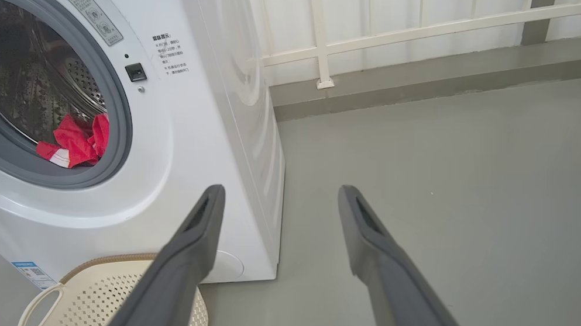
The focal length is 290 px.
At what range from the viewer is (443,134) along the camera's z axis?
35.84 inches

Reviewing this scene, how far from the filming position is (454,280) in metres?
0.523

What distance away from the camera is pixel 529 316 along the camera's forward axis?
0.450 m

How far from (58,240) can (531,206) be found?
3.152 ft

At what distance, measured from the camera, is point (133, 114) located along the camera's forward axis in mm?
380

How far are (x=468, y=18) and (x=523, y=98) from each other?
0.375 m

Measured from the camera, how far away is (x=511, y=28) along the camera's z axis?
1185 millimetres

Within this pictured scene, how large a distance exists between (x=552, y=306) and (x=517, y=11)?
3.631 feet

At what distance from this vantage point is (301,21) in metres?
1.145

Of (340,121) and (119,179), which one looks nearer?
(119,179)

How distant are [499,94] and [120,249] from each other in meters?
1.243

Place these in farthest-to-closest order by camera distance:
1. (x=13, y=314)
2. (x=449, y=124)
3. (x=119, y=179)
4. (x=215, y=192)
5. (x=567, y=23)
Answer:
(x=567, y=23) > (x=449, y=124) > (x=13, y=314) > (x=119, y=179) > (x=215, y=192)

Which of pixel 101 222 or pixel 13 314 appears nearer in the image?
pixel 101 222

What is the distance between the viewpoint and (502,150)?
0.793m

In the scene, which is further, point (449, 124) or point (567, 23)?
point (567, 23)

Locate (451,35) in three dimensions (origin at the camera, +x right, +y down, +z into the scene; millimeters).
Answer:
(659, -525, 1223)

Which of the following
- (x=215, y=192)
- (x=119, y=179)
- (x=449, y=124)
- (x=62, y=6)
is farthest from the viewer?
(x=449, y=124)

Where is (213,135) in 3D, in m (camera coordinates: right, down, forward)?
(-0.103, -0.036, 0.376)

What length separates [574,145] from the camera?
29.21 inches

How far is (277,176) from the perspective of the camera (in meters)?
0.721

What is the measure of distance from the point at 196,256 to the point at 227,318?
1.778 feet

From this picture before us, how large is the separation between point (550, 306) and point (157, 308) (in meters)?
0.624

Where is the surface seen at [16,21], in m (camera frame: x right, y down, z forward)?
(-0.597, -0.312, 0.575)
